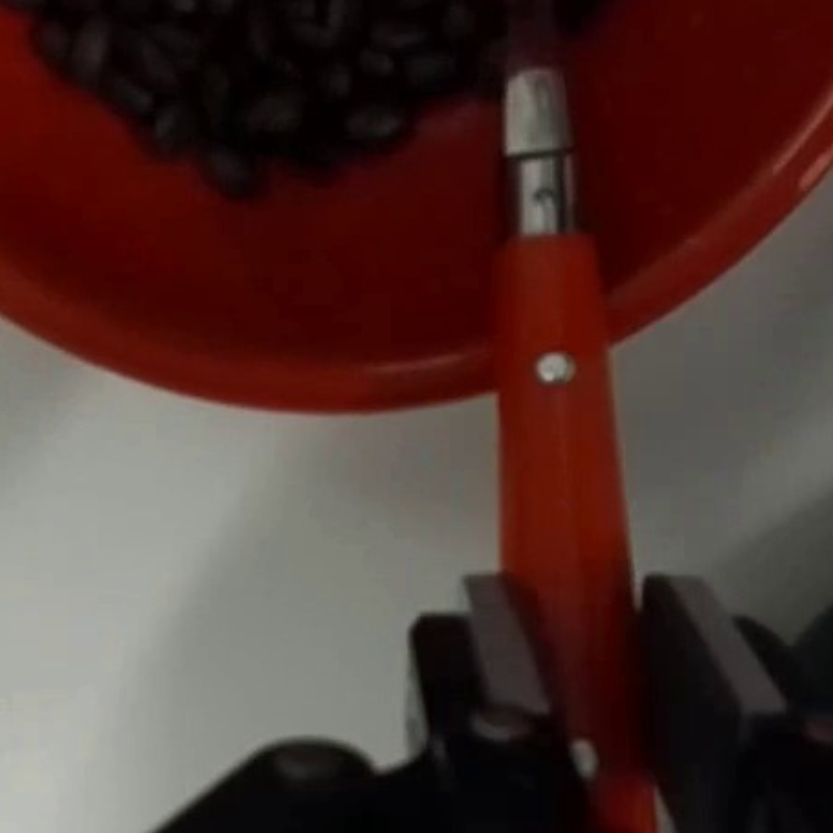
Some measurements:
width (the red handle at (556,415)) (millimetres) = 16
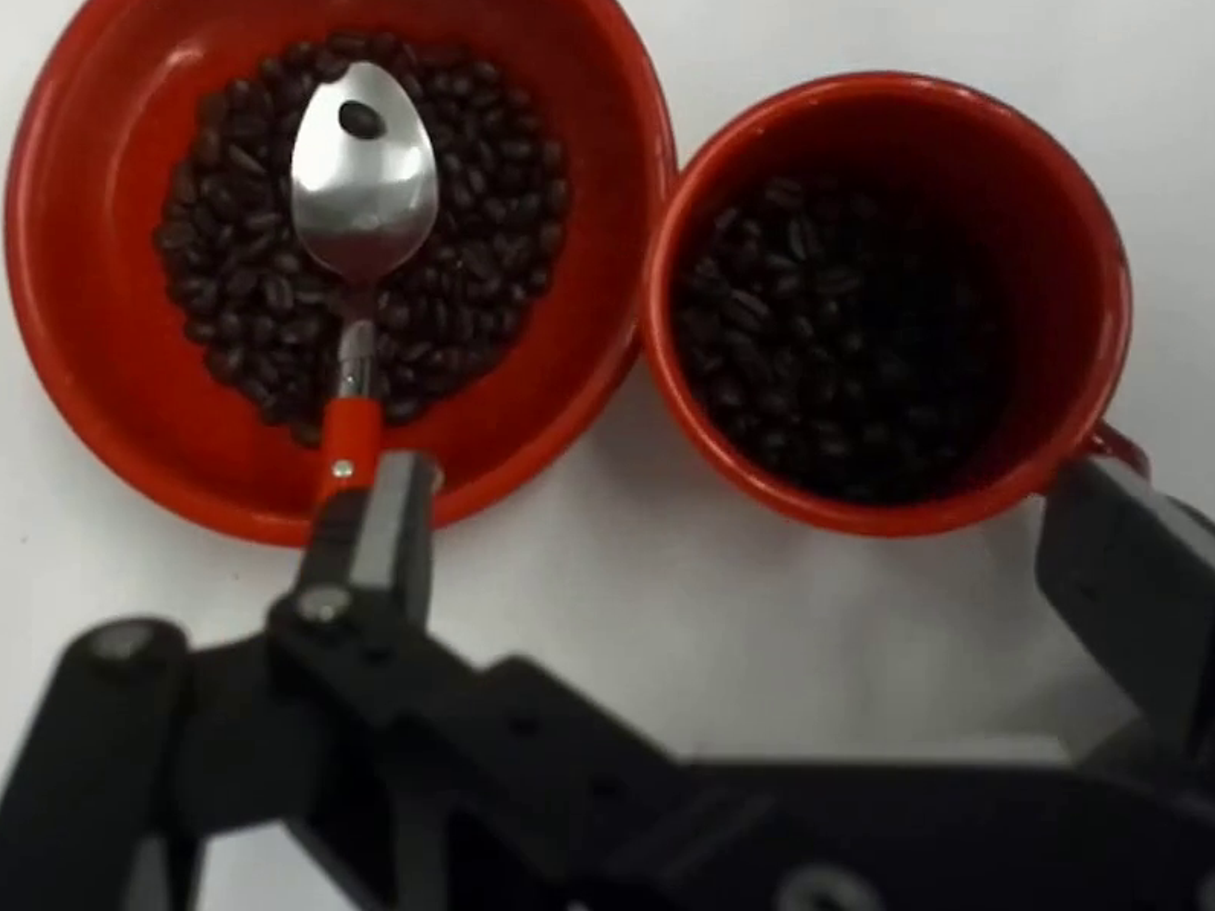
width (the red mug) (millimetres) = 89
